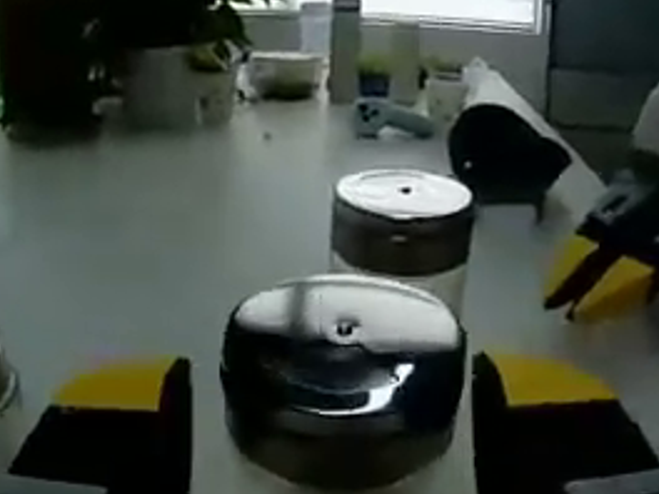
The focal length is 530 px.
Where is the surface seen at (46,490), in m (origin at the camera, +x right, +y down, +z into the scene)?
(-0.044, 0.041, 0.068)

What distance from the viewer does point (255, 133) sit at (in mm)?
801

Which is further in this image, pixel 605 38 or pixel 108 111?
pixel 605 38

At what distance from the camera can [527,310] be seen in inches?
13.70

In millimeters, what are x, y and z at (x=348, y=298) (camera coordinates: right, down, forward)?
(5, 13, 128)

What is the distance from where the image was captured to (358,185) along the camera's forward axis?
0.205m

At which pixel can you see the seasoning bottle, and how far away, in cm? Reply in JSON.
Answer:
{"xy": [340, 447], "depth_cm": 9.6}

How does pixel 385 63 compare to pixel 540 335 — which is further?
pixel 385 63

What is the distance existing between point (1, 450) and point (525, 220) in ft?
1.568

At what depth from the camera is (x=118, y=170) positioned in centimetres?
60.1

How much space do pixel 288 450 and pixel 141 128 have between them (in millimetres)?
819

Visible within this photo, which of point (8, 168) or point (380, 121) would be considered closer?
point (8, 168)

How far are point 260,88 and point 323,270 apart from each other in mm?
807

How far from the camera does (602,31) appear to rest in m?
1.727

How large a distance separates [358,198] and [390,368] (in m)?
0.096

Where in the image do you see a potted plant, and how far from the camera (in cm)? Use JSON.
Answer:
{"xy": [161, 11], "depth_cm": 74.4}

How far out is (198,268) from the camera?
1.311ft

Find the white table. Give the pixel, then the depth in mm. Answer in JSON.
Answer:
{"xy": [146, 223], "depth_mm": 471}

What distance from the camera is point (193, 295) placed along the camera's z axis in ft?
1.189

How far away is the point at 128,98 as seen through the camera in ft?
2.633
